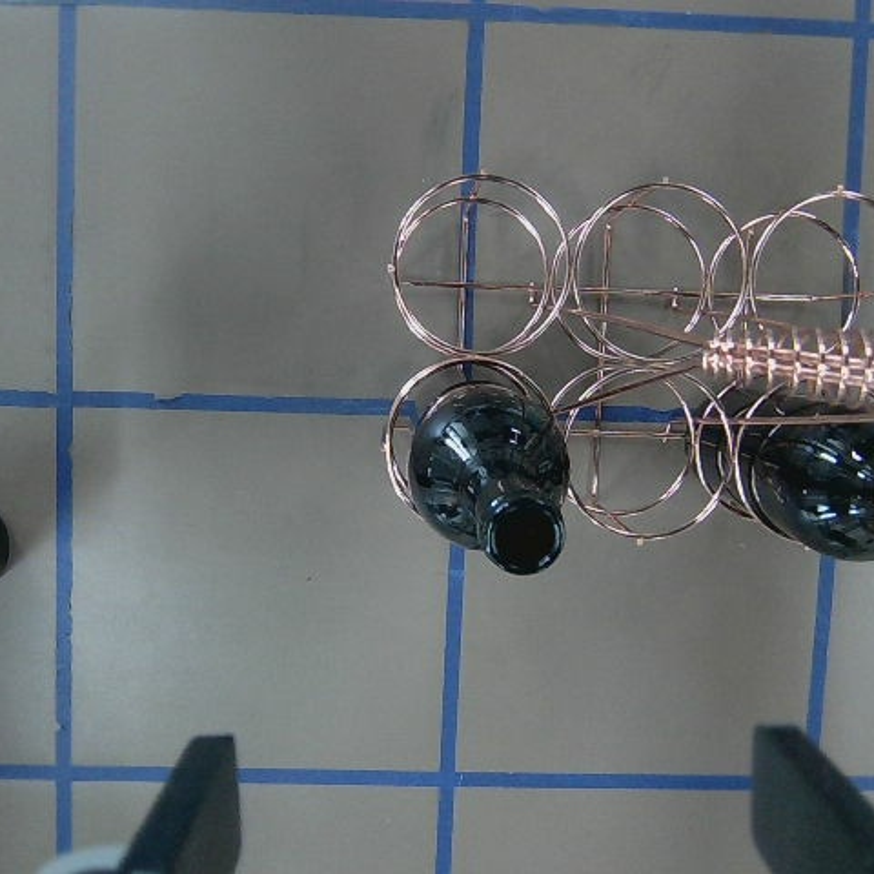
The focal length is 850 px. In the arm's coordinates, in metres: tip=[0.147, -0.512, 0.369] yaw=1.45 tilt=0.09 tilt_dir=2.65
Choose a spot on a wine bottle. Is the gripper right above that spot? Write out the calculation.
Wine bottle: at (488, 454)
Where the gripper would land: (428, 515)
Error right in the picture: about 0.021 m
Error up in the picture: about 0.046 m
Picture right, in the arm's axes = (cos(yaw), sin(yaw)) = (cos(1.45), sin(1.45)) = (0.121, 0.993)
Picture up, in the arm's axes = (-sin(yaw), cos(yaw)) = (-0.993, 0.121)
Move = error right * picture right + error up * picture up = 0.021 * (0.121, 0.993) + 0.046 * (-0.993, 0.121) = (-0.043, 0.026) m
New position = tip + move = (0.147, -0.512) + (-0.043, 0.026) = (0.104, -0.486) m
Distance to move = sqrt((-0.043)^2 + 0.026^2) = 0.050 m
Lined up (within 0.02 m)? 0.050 >= 0.02, so no
